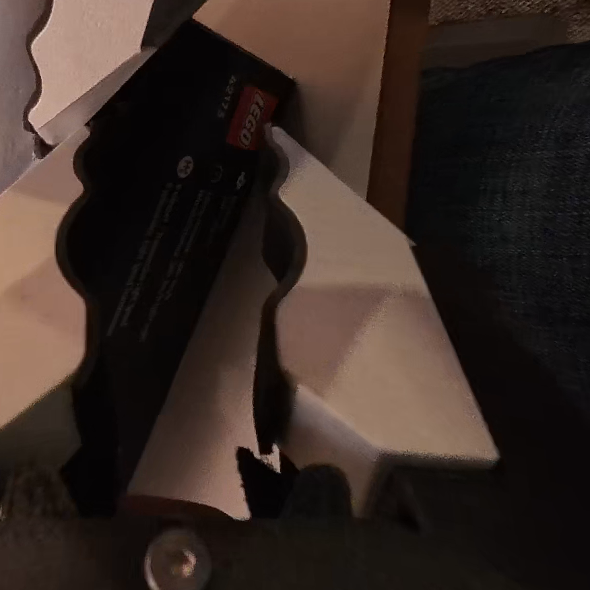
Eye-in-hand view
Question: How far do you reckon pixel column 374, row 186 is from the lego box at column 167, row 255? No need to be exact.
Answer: Best guess: 0.07 metres.

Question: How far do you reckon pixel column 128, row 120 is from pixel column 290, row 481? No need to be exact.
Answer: Best guess: 0.12 metres.

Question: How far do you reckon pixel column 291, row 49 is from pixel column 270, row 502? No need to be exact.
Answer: Best guess: 0.15 metres.

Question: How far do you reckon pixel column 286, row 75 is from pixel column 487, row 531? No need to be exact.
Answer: Best guess: 0.14 metres.

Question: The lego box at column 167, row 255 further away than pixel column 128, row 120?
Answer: Yes

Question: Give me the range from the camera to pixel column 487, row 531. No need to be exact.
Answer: 0.07 metres.

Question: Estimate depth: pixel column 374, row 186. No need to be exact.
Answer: Depth: 0.17 metres.

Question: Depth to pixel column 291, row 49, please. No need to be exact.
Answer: 0.18 metres from the camera.

